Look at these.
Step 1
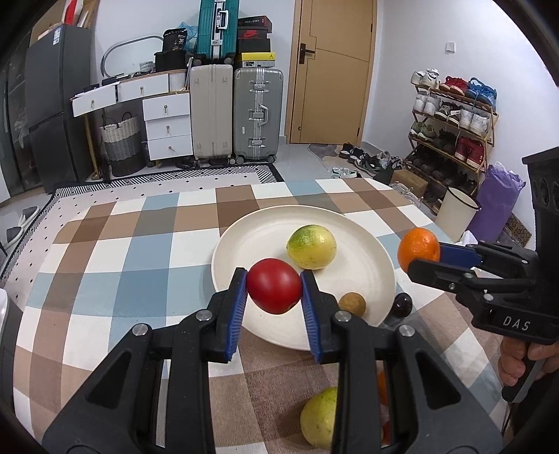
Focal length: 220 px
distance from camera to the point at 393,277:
20.1 centimetres
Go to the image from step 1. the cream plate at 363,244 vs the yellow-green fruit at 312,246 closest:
the yellow-green fruit
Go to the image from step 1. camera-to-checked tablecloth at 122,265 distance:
21.8 centimetres
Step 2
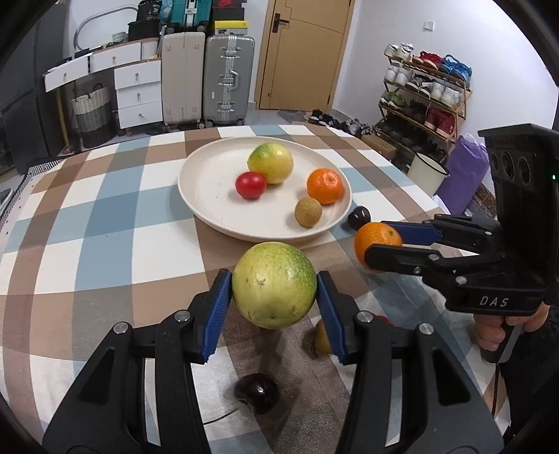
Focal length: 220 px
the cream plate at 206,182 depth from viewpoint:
24.6 centimetres
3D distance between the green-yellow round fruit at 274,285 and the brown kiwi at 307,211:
11.7 centimetres
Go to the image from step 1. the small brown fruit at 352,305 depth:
17.3 centimetres
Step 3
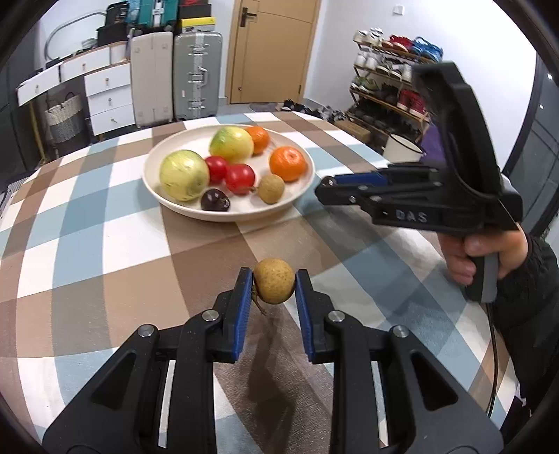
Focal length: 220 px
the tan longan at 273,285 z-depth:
11.1 centimetres
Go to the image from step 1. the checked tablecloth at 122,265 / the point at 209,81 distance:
142.5 centimetres
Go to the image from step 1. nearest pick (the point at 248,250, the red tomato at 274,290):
the red tomato at 274,290
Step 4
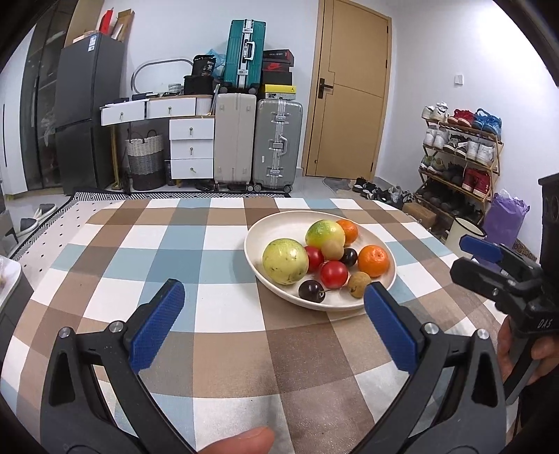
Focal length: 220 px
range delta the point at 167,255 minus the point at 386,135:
-204.4 centimetres
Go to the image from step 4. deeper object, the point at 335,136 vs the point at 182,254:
the point at 335,136
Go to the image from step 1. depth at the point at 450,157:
106.4 centimetres
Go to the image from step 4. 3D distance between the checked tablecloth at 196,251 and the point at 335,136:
232.5 centimetres
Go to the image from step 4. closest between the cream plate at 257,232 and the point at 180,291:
the point at 180,291
